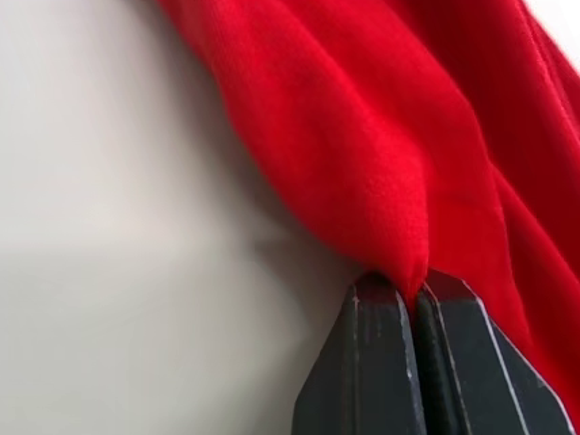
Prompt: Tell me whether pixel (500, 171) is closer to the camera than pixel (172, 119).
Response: no

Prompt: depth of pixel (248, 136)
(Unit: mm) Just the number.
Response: 93

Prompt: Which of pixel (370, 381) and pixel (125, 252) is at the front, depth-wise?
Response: pixel (370, 381)

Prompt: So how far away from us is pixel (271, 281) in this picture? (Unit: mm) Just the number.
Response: 93

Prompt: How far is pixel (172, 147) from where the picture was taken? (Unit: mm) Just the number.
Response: 98

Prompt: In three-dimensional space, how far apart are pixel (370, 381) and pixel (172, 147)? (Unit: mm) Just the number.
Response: 57

